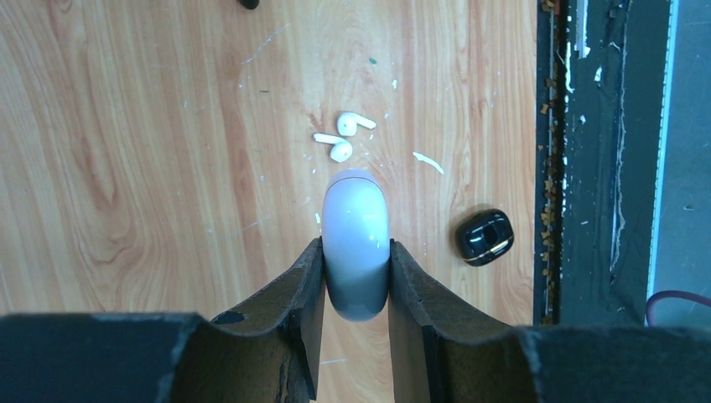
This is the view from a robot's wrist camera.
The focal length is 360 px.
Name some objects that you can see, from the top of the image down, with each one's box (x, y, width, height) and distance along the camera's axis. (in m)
1. white wireless earbud: [337, 112, 39, 25], 0.281 m
2. white wireless earbud: [313, 133, 40, 30], 0.282 m
3. black plastic object: [455, 209, 59, 57], 0.318 m

